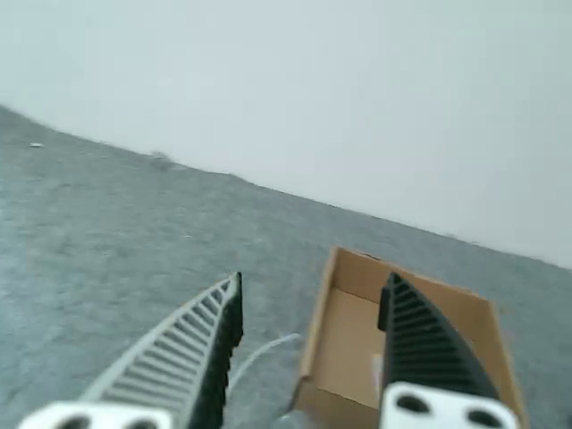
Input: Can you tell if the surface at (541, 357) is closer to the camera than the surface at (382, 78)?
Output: Yes
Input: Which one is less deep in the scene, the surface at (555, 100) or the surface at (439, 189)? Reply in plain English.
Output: The surface at (555, 100), I think.
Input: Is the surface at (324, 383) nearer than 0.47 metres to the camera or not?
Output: Yes
